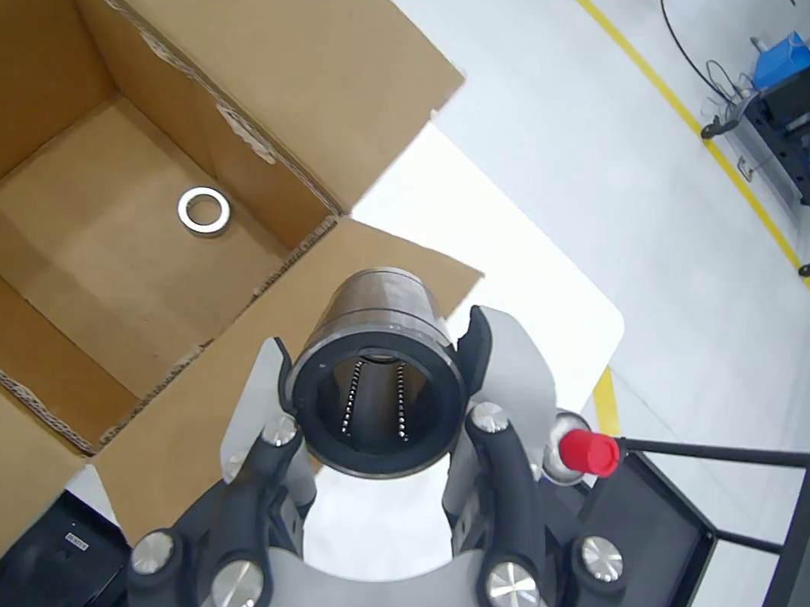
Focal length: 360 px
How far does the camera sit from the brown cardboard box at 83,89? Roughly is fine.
34cm

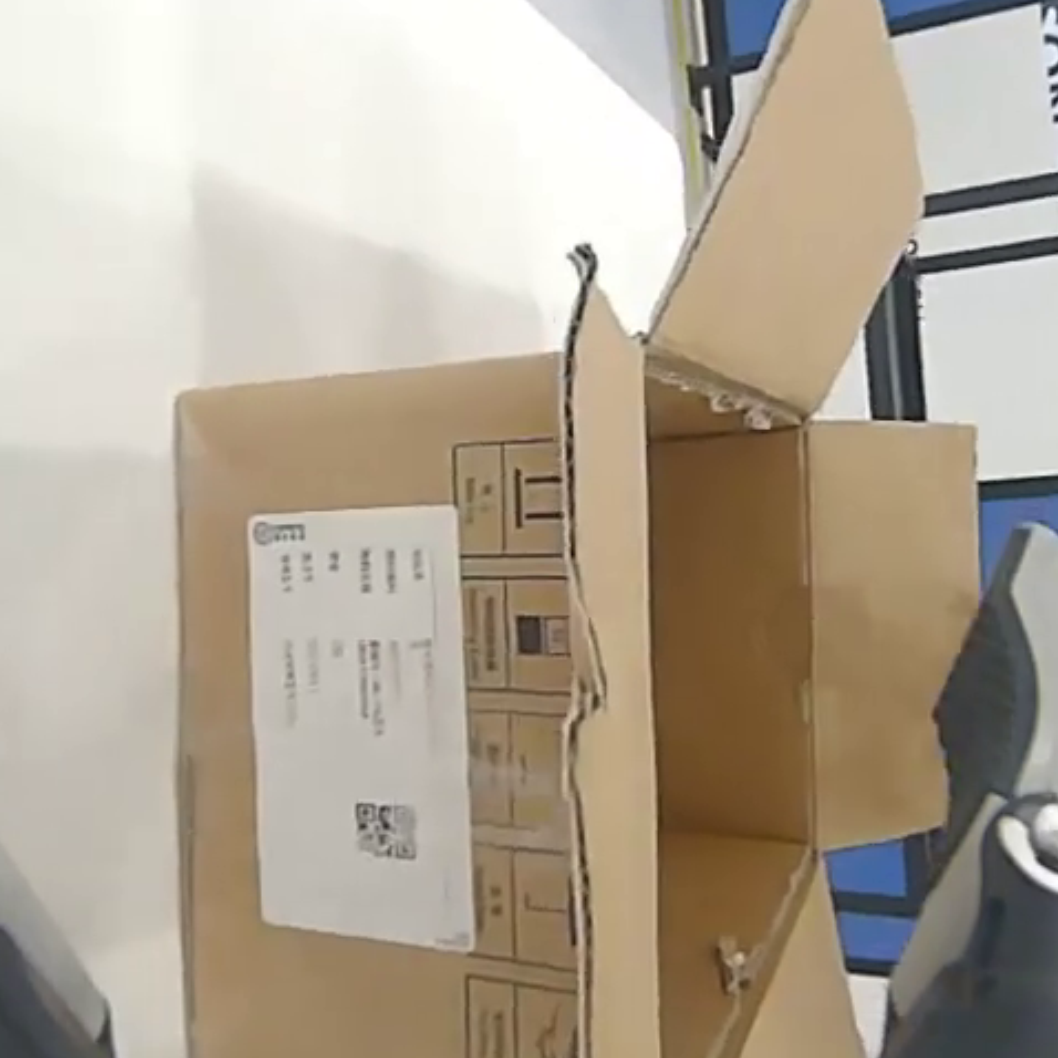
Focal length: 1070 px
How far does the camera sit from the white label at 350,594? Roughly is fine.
29cm

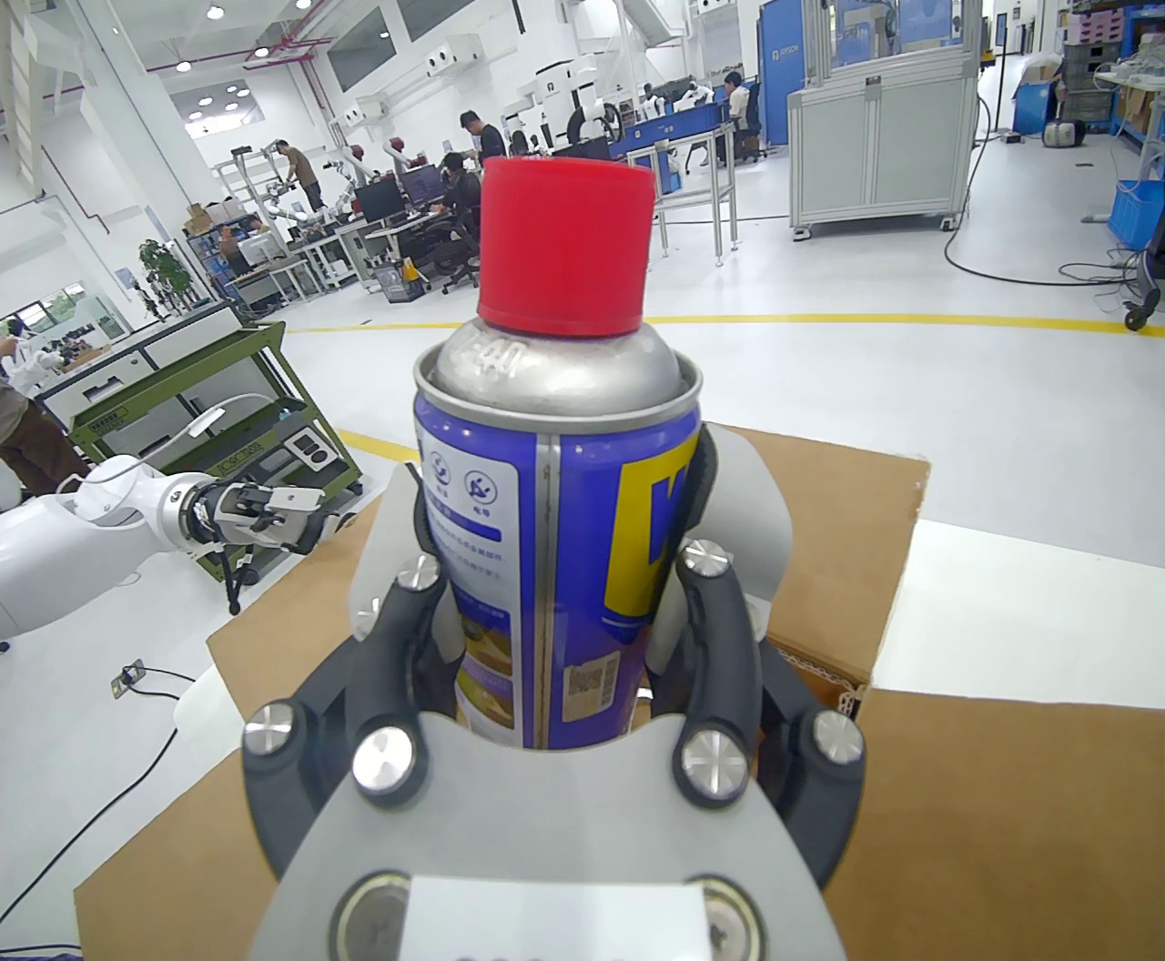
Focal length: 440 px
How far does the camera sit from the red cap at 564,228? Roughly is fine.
7cm

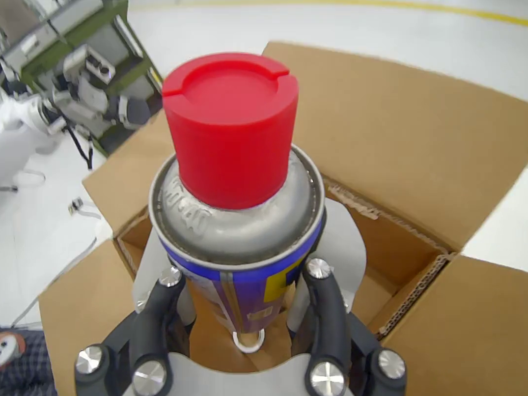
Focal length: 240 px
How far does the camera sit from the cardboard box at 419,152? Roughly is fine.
19cm

